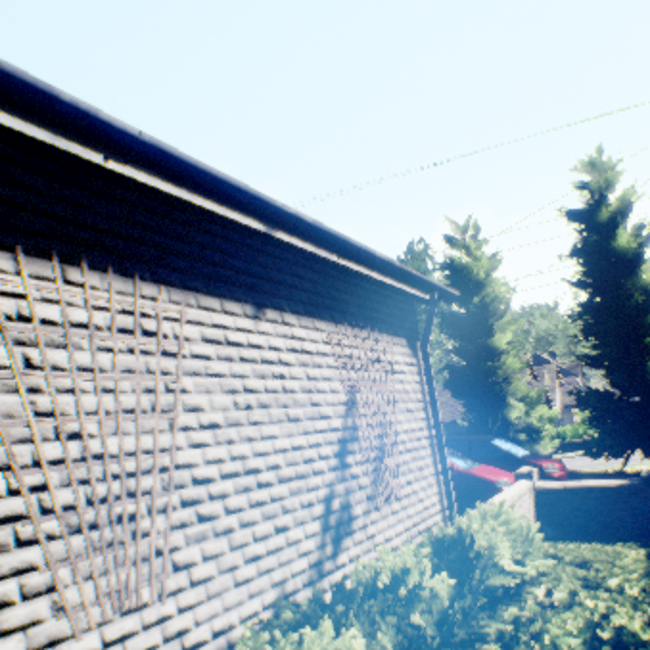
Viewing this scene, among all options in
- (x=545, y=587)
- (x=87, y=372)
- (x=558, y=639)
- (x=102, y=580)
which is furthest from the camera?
(x=545, y=587)

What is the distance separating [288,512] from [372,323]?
2.75 m

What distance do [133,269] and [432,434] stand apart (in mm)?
4888

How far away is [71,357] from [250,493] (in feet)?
5.27

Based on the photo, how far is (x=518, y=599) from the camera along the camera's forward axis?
5.95m

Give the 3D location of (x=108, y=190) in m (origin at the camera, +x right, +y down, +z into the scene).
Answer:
(-1.24, -0.77, 3.95)

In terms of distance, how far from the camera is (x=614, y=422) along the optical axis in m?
20.3

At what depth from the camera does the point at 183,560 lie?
3704mm

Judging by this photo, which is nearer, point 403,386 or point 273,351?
point 273,351

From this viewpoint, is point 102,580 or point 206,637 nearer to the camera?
point 102,580

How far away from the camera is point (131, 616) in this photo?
331 centimetres

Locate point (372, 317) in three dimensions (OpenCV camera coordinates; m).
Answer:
(0.57, -0.07, 6.92)

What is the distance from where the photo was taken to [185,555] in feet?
12.2

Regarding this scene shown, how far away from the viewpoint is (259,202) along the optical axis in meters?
4.57

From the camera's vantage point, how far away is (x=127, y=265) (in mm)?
3925

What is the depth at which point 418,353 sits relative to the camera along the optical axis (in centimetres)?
797

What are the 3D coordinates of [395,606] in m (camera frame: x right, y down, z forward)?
(0.52, 2.05, 4.29)

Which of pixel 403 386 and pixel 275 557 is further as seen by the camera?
pixel 403 386

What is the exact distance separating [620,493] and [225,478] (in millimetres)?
9792

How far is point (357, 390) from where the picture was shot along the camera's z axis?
243 inches

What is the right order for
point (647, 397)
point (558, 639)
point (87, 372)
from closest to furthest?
point (87, 372)
point (558, 639)
point (647, 397)

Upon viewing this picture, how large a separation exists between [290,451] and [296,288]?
1487 millimetres

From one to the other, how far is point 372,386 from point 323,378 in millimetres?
1003
